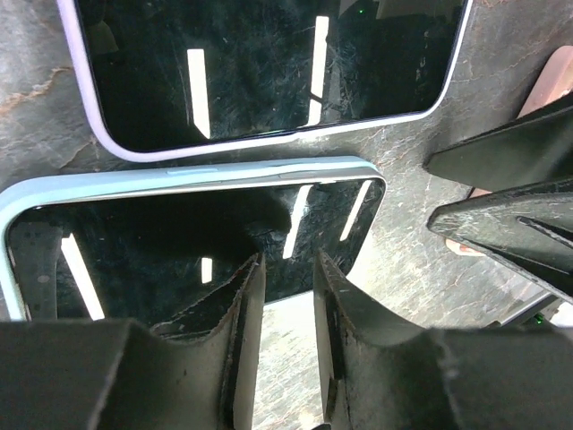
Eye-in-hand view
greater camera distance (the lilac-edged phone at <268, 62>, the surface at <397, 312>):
the surface at <397, 312>
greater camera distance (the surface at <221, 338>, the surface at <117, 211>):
the surface at <117, 211>
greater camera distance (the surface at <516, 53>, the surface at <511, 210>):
the surface at <516, 53>
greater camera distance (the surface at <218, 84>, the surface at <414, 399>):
the surface at <218, 84>
